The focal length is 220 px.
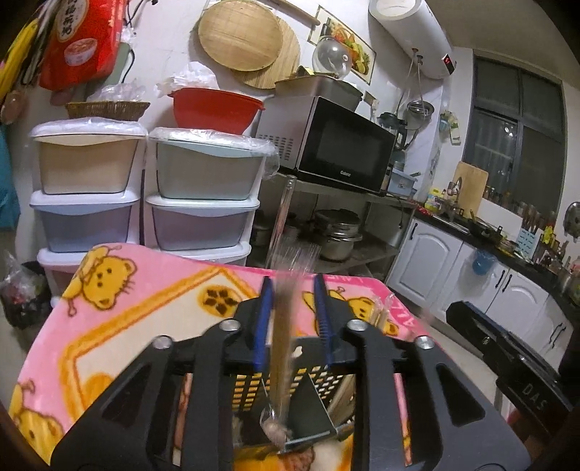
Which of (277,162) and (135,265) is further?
(277,162)

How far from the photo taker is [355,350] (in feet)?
0.222

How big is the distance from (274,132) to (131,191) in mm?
543

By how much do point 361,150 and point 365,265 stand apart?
2.796ft

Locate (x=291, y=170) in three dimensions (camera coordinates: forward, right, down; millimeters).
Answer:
(720, 6, -201)

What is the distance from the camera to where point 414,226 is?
1.440 m

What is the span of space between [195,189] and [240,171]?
0.132 m

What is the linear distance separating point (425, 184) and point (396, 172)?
0.773m

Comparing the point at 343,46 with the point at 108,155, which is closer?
the point at 108,155

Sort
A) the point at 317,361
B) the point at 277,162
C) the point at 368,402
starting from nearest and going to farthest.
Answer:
the point at 368,402, the point at 317,361, the point at 277,162

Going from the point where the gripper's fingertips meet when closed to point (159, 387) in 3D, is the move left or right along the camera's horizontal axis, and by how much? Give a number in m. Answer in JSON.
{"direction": "left", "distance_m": 0.038}

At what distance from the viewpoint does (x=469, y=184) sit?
144.4 centimetres

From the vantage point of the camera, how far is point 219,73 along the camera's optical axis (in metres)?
0.695

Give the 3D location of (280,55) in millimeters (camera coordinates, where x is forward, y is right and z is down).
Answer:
(768, -43, -781)

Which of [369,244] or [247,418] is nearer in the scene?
[247,418]

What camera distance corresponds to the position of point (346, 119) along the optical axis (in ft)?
2.214

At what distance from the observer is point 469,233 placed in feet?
3.718

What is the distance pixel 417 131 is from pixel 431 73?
0.582m

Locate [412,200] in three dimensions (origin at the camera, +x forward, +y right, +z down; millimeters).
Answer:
(1495, 926, -232)

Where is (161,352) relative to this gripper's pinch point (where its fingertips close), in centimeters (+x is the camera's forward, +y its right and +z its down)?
(-7.1, -4.4, 0.7)

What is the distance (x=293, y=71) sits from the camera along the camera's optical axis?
0.846 meters

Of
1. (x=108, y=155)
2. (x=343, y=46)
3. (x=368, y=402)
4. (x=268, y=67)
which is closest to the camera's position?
(x=368, y=402)

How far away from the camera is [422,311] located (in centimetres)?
139.4

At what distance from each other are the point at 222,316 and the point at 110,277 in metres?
0.254

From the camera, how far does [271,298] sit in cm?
10.6

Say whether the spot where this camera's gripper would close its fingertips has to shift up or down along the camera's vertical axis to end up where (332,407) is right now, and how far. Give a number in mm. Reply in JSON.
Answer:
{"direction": "down", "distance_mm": 166}

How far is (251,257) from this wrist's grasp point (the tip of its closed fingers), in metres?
0.710
